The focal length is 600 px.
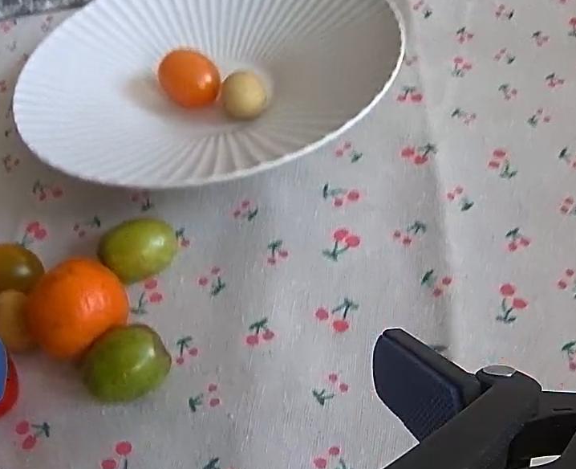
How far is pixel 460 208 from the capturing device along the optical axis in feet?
0.872

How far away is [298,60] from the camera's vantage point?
0.331 metres

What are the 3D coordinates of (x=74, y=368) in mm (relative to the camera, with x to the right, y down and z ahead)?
(-87, 56, 232)

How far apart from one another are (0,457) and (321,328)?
0.454ft

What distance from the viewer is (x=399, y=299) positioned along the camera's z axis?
0.788ft

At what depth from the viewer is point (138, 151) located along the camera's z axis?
0.290 m

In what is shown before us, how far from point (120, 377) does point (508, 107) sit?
0.235 meters

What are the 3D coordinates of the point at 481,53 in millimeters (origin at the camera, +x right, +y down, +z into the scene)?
(120, -106, 337)

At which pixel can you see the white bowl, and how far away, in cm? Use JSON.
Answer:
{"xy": [109, 135], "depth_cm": 29.9}

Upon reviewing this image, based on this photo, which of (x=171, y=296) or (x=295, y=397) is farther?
(x=171, y=296)

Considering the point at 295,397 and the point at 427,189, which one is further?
the point at 427,189

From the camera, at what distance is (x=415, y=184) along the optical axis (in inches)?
10.98

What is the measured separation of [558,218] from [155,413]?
0.628ft

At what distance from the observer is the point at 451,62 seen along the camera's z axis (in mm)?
336

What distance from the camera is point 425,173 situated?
0.928 ft

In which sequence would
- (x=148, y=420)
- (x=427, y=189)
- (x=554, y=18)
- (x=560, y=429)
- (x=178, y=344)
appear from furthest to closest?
1. (x=554, y=18)
2. (x=427, y=189)
3. (x=178, y=344)
4. (x=148, y=420)
5. (x=560, y=429)

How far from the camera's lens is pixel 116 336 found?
0.215 m

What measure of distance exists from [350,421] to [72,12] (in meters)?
0.377
